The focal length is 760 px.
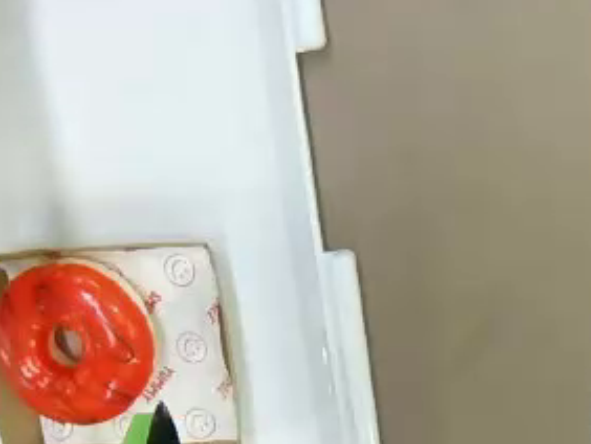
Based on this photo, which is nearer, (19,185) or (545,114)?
(545,114)

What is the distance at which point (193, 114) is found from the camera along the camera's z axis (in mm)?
382

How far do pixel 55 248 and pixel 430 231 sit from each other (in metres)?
0.20

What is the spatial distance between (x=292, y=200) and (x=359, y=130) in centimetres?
4.8

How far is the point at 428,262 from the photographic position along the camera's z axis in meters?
0.39

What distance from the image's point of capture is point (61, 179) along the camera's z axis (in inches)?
15.74

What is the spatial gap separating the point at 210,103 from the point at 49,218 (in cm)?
11.3

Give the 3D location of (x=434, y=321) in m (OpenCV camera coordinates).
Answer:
(0.072, 0.052, 0.391)

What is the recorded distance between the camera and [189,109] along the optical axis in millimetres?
382

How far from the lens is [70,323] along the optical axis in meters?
0.38

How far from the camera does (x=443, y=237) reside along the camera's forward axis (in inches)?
15.06

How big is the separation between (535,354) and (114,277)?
0.23 metres

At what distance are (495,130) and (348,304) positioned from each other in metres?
0.11

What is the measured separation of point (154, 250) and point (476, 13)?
20.5 centimetres

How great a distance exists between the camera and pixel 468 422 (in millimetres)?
397

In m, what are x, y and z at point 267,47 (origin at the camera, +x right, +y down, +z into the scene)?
(-0.014, -0.086, 0.370)

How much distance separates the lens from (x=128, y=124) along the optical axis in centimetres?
38.9

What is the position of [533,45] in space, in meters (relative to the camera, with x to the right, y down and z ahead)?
(0.119, -0.088, 0.360)

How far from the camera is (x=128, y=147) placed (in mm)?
391

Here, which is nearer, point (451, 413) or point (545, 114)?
point (545, 114)
